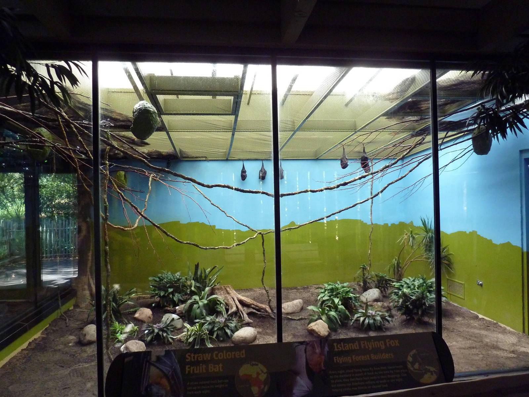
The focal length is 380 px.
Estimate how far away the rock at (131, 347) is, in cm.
344.2
